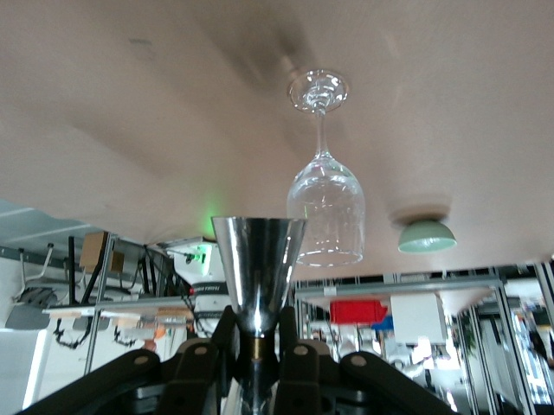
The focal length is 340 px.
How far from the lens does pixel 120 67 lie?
0.346 meters

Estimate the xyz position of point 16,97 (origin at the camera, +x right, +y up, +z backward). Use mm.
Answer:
(-303, 131, -383)

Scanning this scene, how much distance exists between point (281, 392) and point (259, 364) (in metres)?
0.051

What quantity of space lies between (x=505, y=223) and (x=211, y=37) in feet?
2.783

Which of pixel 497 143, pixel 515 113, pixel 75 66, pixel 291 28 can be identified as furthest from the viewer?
pixel 497 143

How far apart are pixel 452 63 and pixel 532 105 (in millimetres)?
150

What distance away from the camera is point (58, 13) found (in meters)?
0.287

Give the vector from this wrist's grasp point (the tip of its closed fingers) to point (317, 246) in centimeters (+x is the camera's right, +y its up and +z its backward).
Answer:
(4.8, 2.7, -17.0)

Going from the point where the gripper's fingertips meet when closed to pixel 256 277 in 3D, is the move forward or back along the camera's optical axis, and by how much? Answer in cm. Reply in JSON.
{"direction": "back", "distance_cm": 3.6}

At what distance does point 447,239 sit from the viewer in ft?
2.542

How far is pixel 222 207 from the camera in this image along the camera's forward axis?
709 millimetres

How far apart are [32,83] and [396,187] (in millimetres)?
565

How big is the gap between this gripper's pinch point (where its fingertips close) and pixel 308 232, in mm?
180

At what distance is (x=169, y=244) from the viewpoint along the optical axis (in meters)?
0.963

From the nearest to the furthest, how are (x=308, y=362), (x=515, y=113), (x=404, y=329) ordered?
(x=308, y=362) → (x=515, y=113) → (x=404, y=329)

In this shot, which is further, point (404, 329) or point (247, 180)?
point (404, 329)

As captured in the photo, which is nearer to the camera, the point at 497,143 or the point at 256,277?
the point at 256,277

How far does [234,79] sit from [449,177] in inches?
16.90

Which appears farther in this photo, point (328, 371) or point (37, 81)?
point (37, 81)

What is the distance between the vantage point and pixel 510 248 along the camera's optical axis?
1.078 meters

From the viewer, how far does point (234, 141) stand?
1.564 feet

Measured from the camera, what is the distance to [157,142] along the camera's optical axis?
0.475m

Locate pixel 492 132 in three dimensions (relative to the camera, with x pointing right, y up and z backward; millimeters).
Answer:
(297, 110, -466)

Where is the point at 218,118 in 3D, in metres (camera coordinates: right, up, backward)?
(-0.078, 0.119, -0.427)

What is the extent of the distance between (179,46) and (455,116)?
0.343m

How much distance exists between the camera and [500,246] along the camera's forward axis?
1.053m

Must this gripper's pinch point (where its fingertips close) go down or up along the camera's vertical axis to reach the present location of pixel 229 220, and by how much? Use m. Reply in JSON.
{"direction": "up", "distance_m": 0.059}
